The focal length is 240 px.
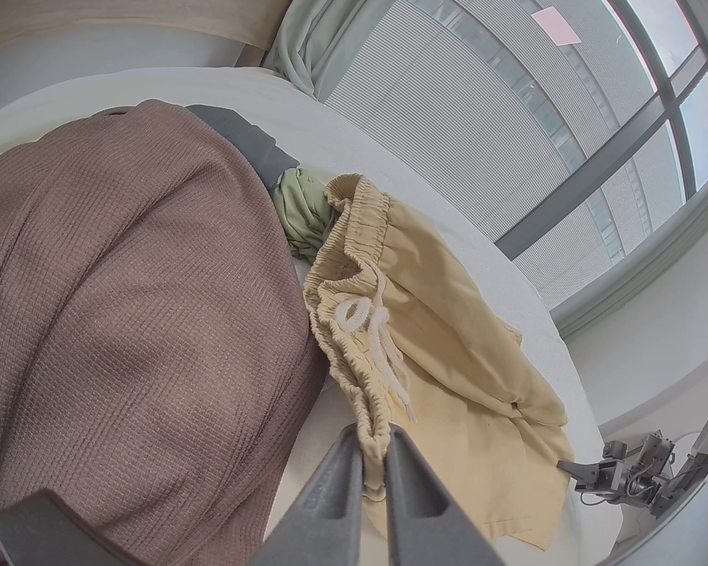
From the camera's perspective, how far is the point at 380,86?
2.976 feet

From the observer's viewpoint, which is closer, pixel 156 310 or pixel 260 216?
pixel 156 310

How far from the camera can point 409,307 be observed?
184mm

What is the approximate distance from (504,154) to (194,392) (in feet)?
4.864

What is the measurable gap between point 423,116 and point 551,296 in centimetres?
152.0

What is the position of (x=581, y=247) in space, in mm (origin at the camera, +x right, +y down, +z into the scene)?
(1499, -269, 1187)

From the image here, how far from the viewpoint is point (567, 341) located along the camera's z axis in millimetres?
1457

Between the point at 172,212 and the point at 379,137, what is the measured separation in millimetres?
1176

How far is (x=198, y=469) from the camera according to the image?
7.1 cm

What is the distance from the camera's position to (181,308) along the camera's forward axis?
10.0 cm

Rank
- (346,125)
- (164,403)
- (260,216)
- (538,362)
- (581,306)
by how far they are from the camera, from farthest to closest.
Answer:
(581,306)
(346,125)
(538,362)
(260,216)
(164,403)

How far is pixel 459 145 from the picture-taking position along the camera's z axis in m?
1.054

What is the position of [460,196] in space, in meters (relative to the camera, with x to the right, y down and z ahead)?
(0.586, -0.490, 1.228)

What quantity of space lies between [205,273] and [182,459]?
91 millimetres

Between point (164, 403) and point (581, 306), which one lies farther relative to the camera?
point (581, 306)

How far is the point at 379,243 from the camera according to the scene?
0.169m

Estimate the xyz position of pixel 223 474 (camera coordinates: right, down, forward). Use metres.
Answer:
(-0.057, 0.079, 0.075)

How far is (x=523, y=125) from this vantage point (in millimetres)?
926

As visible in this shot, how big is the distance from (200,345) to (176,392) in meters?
0.024

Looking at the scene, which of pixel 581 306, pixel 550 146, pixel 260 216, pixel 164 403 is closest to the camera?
pixel 164 403

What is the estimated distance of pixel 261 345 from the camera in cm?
12.1

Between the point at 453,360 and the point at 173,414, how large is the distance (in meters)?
0.197
